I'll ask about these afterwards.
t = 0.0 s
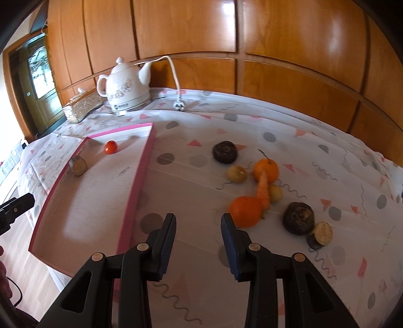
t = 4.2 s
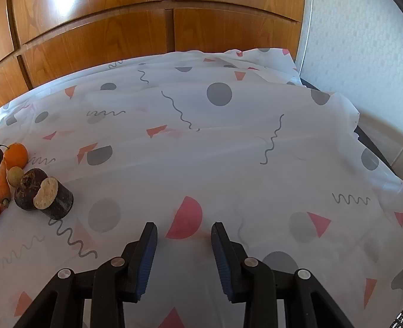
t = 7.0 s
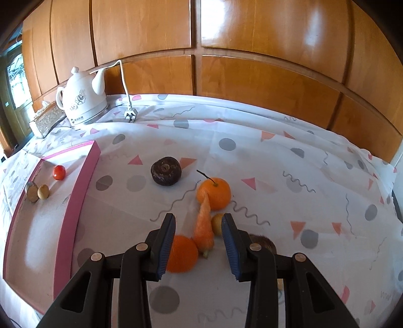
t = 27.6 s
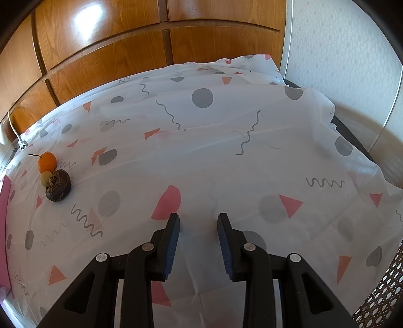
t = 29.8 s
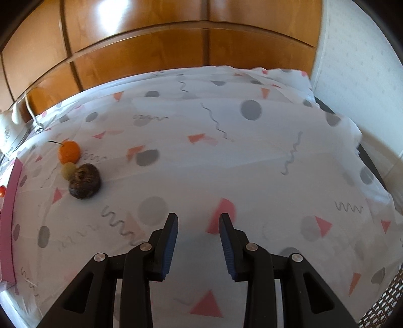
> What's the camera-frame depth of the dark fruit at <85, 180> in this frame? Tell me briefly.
Roughly 14.0 cm from the viewpoint.
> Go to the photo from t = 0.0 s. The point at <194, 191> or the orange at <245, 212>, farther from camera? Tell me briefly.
The farther one is the point at <194, 191>.
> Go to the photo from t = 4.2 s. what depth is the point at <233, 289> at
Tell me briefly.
6.0 cm, roughly.
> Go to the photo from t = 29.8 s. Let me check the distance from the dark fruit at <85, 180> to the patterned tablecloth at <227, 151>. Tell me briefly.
17.0 cm or so.
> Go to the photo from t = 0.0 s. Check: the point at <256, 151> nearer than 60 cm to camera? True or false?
True.
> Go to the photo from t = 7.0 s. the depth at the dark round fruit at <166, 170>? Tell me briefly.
It's about 20.0 cm away.
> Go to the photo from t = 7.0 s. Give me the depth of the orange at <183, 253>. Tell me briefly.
Estimated at 12.3 cm.
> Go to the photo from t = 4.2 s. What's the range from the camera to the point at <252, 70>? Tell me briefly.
Looks like 31.6 cm.
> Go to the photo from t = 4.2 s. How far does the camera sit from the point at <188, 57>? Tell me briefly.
It's 36.4 cm away.
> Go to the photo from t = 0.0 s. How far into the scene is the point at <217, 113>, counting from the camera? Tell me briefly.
Roughly 33.0 cm.
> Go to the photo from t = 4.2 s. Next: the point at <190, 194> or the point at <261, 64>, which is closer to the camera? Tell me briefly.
I'd say the point at <190, 194>.
